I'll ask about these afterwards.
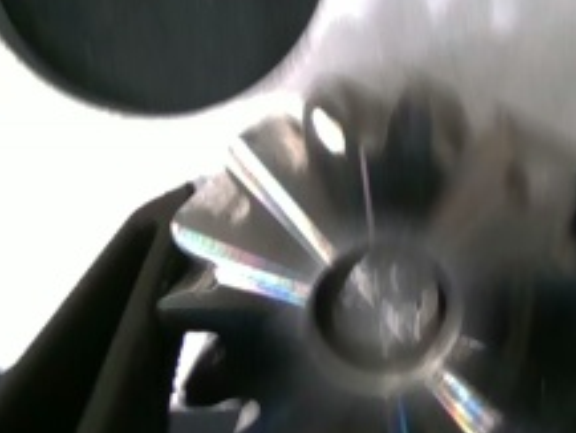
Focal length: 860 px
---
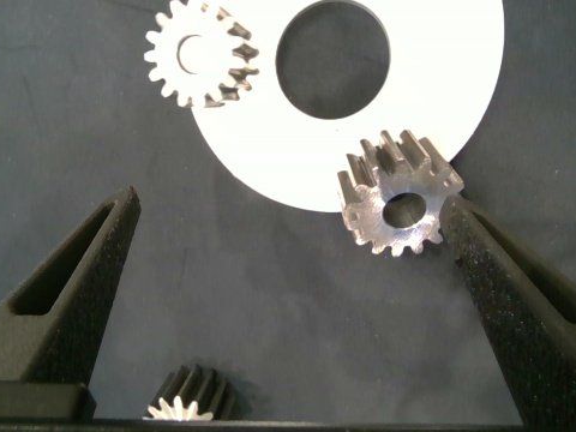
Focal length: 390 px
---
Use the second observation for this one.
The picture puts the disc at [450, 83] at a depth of 0.169 meters.
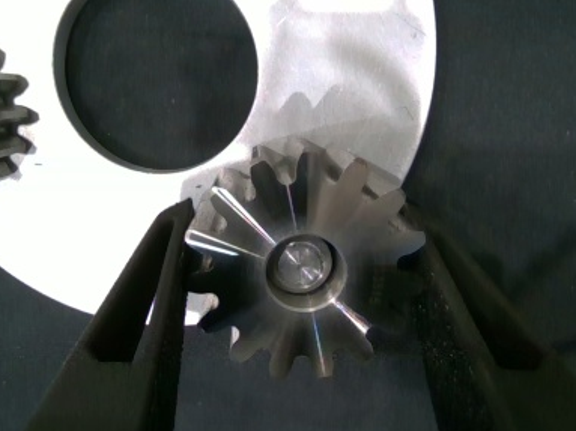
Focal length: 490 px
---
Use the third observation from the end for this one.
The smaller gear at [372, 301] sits 0.098 meters from the camera.
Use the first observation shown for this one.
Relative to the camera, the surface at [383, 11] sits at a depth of 0.119 meters.
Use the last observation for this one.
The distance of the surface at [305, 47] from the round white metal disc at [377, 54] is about 0.017 meters.
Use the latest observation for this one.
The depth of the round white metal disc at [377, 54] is 0.123 meters.
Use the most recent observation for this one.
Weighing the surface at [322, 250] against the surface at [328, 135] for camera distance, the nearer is the surface at [322, 250].
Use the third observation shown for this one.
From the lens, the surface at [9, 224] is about 0.125 meters away.
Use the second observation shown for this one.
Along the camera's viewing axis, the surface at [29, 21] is 0.196 meters out.
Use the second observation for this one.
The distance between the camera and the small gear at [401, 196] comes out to 0.158 meters.
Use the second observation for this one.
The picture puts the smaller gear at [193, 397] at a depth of 0.219 meters.
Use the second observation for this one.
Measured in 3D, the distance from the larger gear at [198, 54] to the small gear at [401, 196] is 0.097 meters.
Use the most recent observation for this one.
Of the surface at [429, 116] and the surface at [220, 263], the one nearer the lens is the surface at [220, 263].
